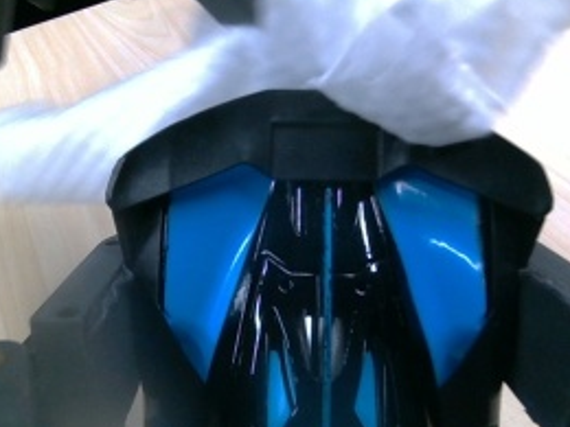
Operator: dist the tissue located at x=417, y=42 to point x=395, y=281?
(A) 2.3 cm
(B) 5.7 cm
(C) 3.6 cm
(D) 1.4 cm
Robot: C
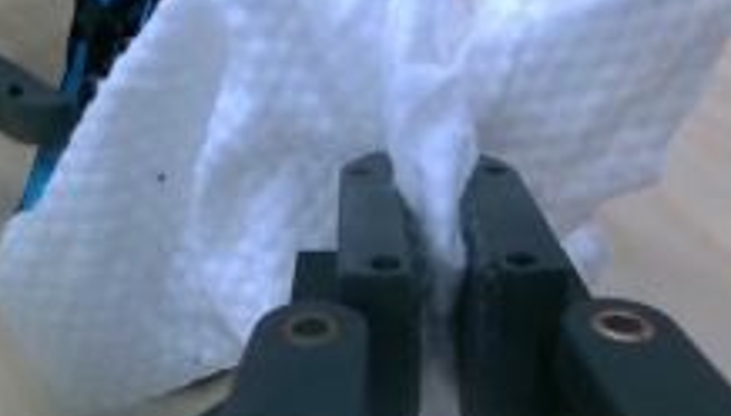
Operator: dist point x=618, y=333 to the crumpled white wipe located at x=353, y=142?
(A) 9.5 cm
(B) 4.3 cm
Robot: B
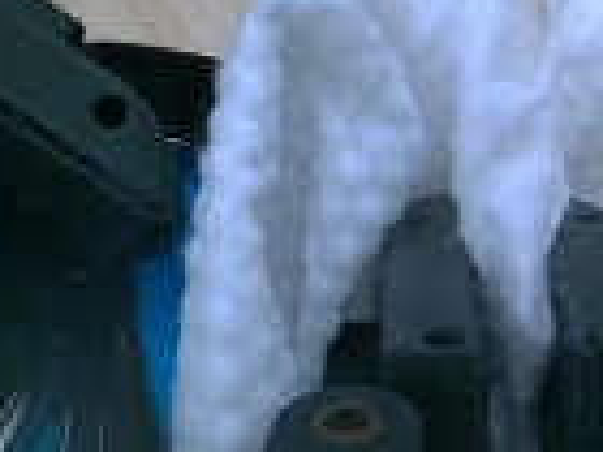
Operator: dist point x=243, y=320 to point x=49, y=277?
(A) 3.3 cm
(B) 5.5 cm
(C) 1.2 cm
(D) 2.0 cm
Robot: A
